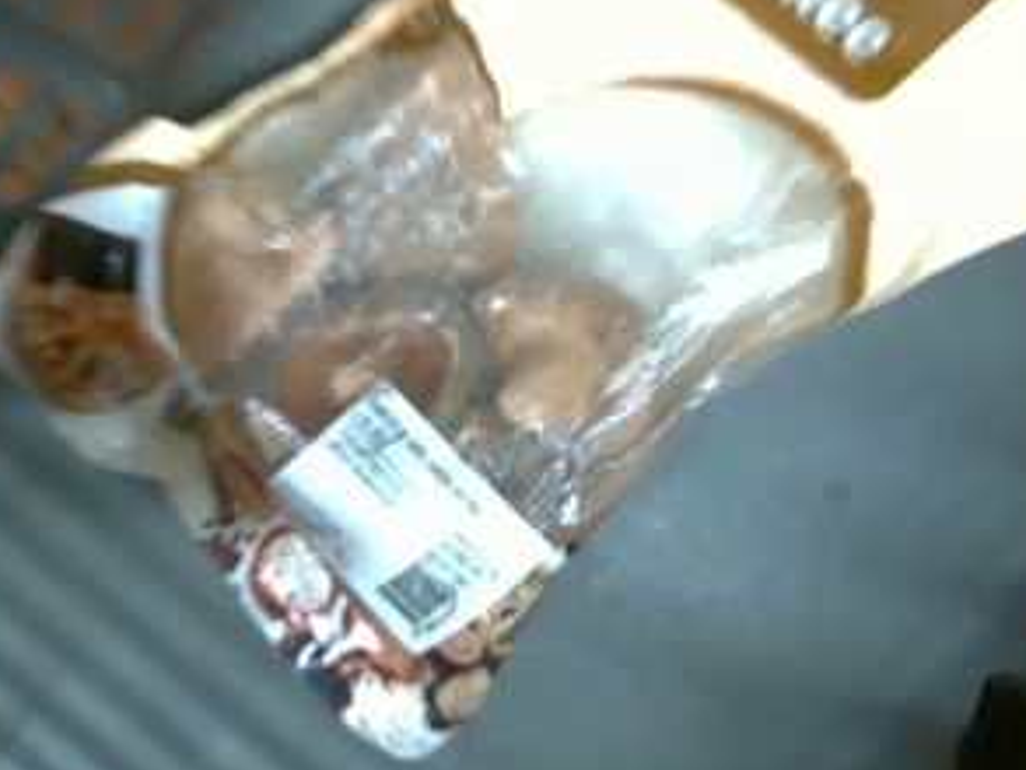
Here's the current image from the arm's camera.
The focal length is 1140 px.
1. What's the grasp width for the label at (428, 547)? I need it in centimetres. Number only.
5
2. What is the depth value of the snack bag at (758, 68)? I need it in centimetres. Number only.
23
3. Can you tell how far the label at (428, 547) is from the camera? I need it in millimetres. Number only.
228
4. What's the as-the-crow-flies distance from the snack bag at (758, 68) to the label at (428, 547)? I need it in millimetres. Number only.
116
